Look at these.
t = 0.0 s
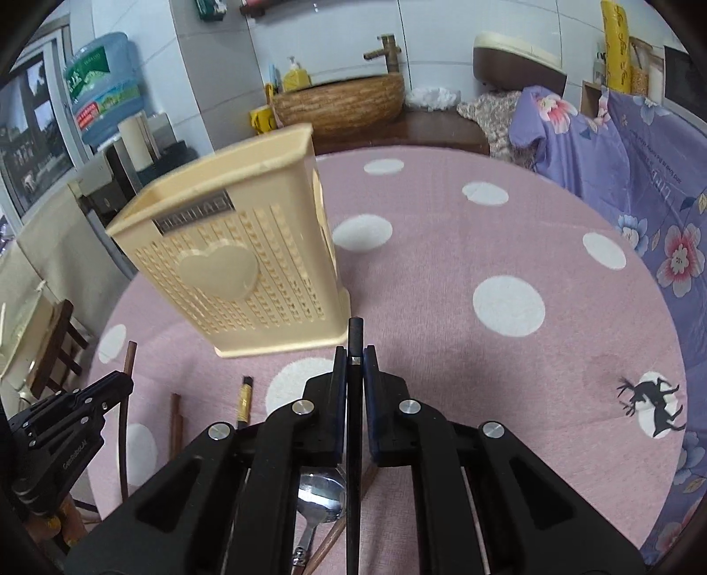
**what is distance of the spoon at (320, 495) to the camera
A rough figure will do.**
12 centimeters

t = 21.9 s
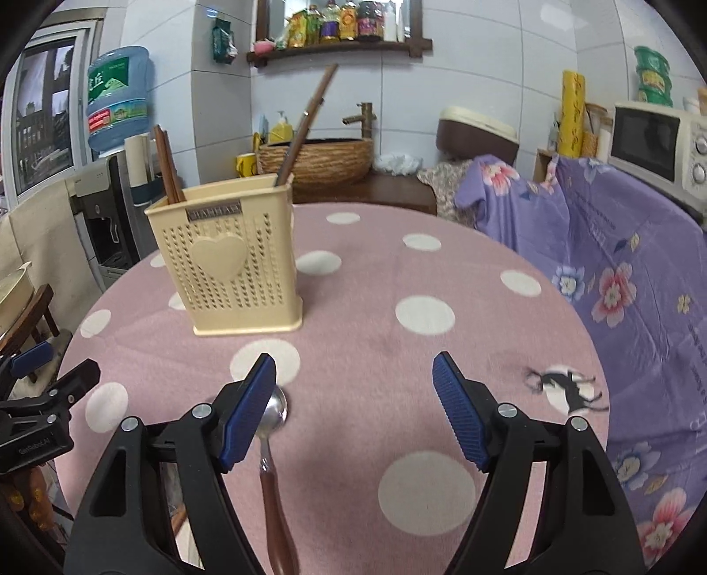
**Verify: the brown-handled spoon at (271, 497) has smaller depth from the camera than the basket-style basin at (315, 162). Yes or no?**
yes

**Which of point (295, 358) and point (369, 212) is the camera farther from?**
point (369, 212)

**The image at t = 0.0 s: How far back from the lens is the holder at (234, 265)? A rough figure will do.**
15 centimeters

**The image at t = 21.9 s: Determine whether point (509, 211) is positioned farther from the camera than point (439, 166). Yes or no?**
no

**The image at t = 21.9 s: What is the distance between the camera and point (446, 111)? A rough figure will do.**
76 centimeters

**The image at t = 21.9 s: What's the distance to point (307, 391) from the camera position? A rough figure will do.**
22 centimeters

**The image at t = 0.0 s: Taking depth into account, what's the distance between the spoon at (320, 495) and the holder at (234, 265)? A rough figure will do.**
14 centimeters

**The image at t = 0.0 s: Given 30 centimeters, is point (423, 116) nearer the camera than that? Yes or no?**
no

